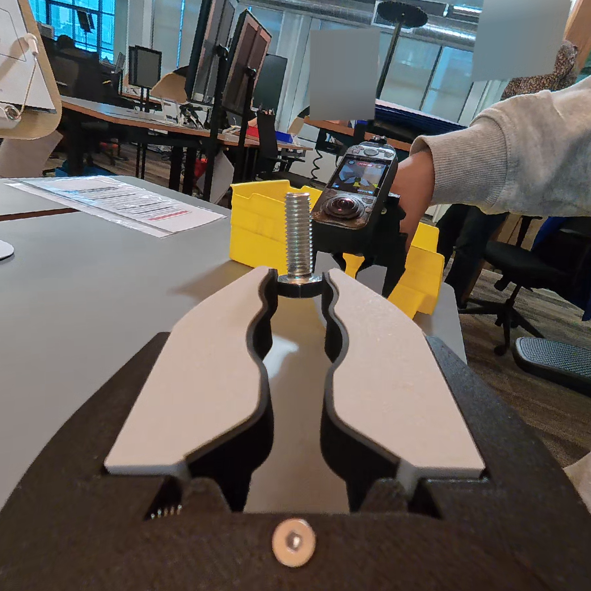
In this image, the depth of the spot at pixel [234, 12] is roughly 115 cm.
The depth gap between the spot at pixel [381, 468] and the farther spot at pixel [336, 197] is 18 cm.
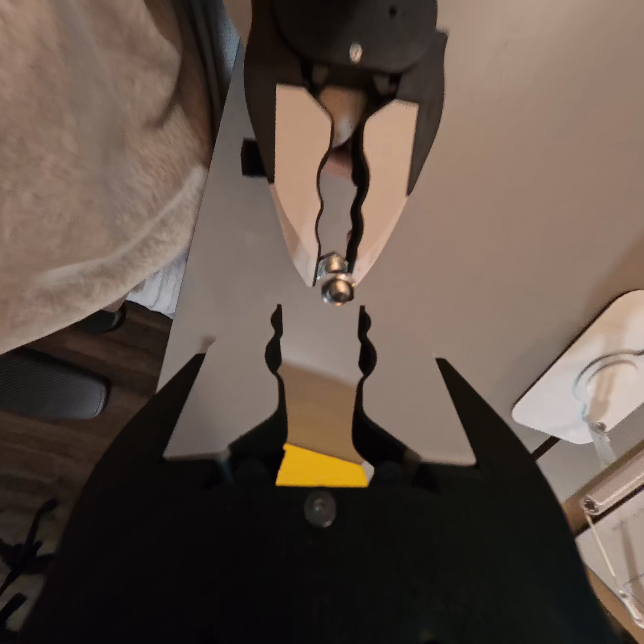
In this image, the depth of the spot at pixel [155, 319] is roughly 112 cm.
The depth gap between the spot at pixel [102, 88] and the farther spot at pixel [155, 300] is 23 cm.
